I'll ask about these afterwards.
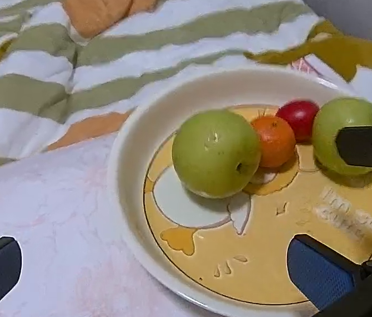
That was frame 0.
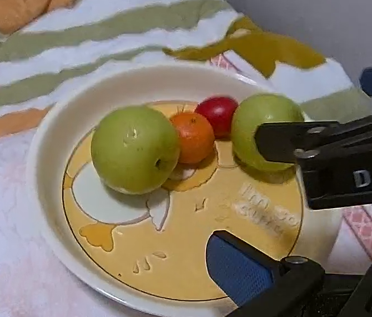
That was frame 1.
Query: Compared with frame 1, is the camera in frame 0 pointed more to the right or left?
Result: Left
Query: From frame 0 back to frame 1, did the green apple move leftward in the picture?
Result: Yes
